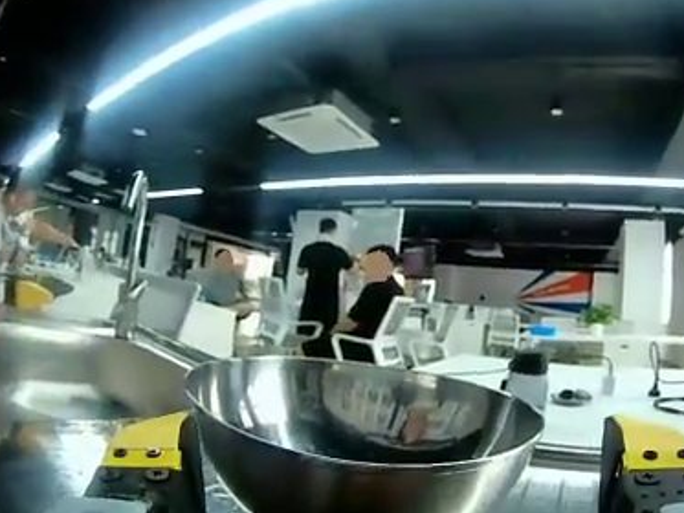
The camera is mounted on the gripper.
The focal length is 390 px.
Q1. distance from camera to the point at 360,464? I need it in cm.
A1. Close to 11.9 centimetres.

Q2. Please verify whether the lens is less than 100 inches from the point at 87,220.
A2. no

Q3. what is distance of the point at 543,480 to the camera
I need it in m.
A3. About 0.257 metres.

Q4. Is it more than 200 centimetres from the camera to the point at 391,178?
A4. yes

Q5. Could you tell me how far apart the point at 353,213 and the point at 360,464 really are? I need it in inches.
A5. Best guess: 206.3 inches.

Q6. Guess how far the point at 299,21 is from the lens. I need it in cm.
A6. Depth: 248.2 centimetres.

